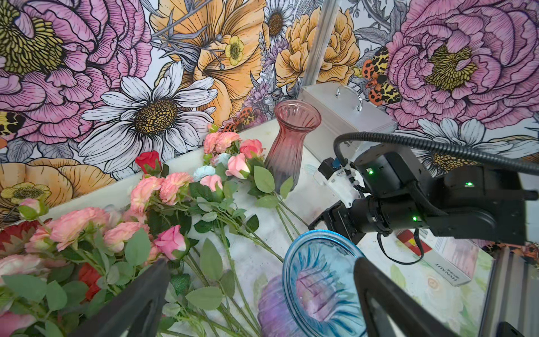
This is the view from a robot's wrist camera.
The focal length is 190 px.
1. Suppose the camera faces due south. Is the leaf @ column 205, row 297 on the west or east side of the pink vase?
east
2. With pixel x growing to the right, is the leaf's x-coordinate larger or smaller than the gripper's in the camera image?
smaller
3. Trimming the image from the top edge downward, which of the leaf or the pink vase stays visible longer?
the leaf
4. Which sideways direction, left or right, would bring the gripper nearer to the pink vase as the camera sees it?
right
